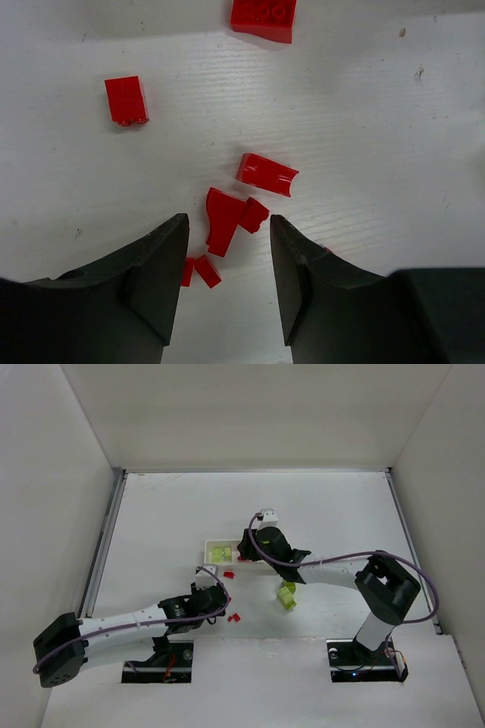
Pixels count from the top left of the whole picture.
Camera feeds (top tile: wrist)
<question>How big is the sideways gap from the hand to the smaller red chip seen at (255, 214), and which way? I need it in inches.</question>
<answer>right 0.5 inches</answer>
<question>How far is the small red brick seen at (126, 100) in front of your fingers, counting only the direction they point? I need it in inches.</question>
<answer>~1.5 inches</answer>
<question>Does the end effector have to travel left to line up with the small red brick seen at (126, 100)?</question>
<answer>yes</answer>
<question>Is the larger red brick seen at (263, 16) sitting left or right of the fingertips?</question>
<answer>right</answer>
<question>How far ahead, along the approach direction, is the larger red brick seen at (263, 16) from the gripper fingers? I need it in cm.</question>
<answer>~7.7 centimeters</answer>
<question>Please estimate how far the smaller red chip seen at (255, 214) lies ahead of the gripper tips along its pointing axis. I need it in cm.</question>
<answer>~0.7 centimeters</answer>
